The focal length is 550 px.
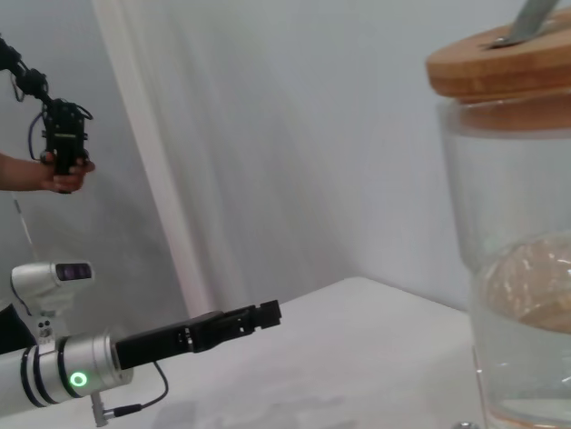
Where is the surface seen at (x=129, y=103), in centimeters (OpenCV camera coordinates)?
(-38.6, -27.5, 137.3)

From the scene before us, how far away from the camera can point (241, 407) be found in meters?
0.663

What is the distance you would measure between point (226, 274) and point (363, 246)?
0.609m

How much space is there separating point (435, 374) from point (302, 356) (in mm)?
185

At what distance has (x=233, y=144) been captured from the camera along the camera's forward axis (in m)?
1.192

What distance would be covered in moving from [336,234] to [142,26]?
0.804m

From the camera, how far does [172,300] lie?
1776 millimetres

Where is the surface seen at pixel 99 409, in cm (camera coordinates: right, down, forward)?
(-15.5, 16.2, 46.3)

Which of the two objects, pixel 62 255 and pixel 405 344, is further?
pixel 62 255

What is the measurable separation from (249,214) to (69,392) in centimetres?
80.5

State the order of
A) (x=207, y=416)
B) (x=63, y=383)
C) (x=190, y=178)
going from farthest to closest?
1. (x=190, y=178)
2. (x=207, y=416)
3. (x=63, y=383)

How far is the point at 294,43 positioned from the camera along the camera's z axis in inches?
35.64

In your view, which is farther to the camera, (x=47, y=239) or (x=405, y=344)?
(x=47, y=239)

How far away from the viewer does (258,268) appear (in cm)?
128.1

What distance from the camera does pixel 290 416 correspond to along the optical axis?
0.624 meters

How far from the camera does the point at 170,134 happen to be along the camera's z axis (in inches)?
57.65

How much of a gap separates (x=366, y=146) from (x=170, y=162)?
761 millimetres

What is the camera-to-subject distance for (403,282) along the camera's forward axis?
34.10 inches

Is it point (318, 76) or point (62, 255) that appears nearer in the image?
point (318, 76)

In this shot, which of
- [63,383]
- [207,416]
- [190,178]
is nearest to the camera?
[63,383]

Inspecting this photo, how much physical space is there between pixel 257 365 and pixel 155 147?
0.804 m

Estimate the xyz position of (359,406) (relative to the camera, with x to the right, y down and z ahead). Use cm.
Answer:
(8.2, 21.4, 61.3)

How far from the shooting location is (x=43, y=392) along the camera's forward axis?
447 millimetres
